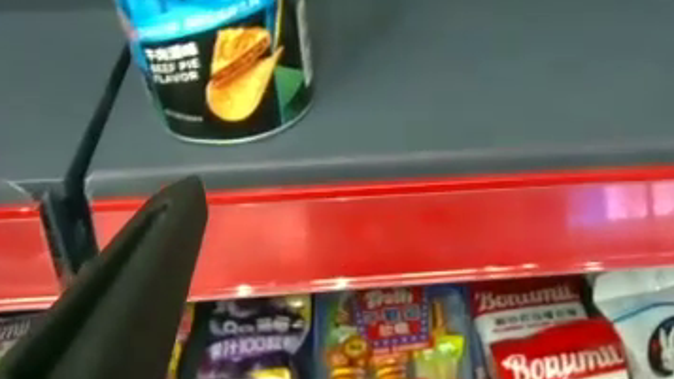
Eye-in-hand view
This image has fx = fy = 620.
Can you tell if the surface at (423, 112) is closer to the camera than the surface at (365, 53)? (Y/N) Answer: Y
Can you tell if the surface at (276, 302) is closer to the camera than the surface at (399, 234)? (Y/N) Answer: N
Can you tell if the surface at (427, 48) is closer to the camera than the surface at (68, 346)? (Y/N) Answer: N
depth from camera for the surface at (503, 312)
Reply in plain English. Answer: Measured from the camera, the surface at (503, 312) is 62.6 centimetres away.
How much distance lies between the surface at (399, 234) and the surface at (365, 53), point to point? Reply in plain English. Answer: Measured point to point, the surface at (399, 234) and the surface at (365, 53) are 9.8 centimetres apart.
